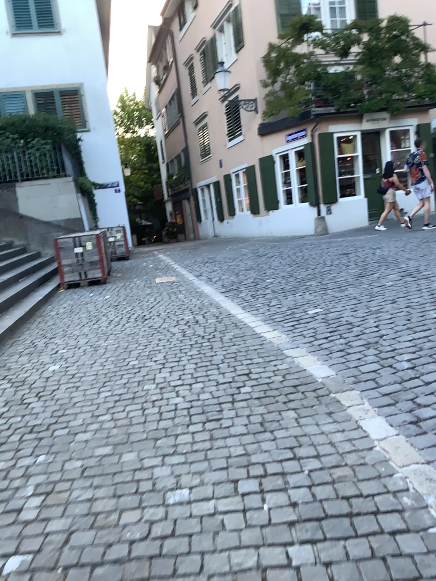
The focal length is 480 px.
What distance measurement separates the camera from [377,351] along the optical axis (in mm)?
3555

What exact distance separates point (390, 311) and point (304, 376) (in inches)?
59.1

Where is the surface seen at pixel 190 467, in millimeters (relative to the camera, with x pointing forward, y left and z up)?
(2332, 127, -890)

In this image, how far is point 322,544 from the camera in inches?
68.0

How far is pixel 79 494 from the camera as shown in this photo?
7.20 feet

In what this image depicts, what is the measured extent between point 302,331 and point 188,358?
1101 millimetres

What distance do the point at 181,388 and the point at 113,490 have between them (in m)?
1.22

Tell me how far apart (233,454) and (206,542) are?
64cm

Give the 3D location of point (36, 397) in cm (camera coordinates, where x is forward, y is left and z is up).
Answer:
(344, 129, -81)

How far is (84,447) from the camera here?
8.67 feet

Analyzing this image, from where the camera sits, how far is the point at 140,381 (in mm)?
3594

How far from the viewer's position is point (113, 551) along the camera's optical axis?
1.81 meters

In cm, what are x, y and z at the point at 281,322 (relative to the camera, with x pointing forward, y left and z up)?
(477, -64, -38)

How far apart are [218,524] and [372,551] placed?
1.91 ft

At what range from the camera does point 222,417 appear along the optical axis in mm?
2854

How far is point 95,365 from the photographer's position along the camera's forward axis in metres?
4.06

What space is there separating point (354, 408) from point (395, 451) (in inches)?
20.8

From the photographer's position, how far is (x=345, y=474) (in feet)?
7.00
